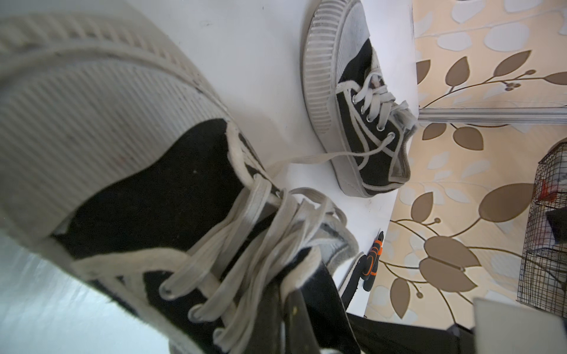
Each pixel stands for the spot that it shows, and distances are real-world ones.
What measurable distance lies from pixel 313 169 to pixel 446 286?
654 millimetres

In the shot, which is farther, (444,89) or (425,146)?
(425,146)

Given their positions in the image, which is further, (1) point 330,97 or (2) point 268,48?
(1) point 330,97

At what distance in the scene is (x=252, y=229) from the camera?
9.6cm

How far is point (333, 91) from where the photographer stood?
0.586 ft

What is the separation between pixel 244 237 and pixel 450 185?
808 mm

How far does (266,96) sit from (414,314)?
2.516ft

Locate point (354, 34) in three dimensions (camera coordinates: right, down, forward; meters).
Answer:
(0.065, -0.120, 0.177)

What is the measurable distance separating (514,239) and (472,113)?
38.0cm

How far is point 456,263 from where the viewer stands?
59.2 cm

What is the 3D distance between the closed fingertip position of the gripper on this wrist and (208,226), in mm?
46

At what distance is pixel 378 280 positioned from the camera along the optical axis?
0.688 meters

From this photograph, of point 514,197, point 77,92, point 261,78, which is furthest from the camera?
point 514,197

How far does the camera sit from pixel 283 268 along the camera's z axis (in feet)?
0.286

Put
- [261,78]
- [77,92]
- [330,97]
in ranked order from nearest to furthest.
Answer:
[77,92] < [261,78] < [330,97]

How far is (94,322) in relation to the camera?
0.340 feet

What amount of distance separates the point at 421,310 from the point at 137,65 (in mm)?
830

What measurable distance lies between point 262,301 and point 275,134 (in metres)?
0.128

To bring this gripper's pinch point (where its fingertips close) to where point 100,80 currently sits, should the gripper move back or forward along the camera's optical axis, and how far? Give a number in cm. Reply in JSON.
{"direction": "back", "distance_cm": 2.7}

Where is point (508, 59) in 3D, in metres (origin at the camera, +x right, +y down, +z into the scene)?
(0.557, -0.270, 0.485)

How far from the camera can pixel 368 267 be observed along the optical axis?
488mm

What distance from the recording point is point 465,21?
17.54 inches

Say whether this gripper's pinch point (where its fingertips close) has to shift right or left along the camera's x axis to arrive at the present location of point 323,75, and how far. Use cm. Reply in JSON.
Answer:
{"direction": "right", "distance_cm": 3.6}

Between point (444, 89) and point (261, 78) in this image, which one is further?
point (444, 89)

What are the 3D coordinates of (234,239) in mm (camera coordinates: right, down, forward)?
(-23, 28, 93)

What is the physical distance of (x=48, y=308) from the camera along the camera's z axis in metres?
0.090

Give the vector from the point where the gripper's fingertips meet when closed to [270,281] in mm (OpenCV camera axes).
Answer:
(-5, -8, -10)
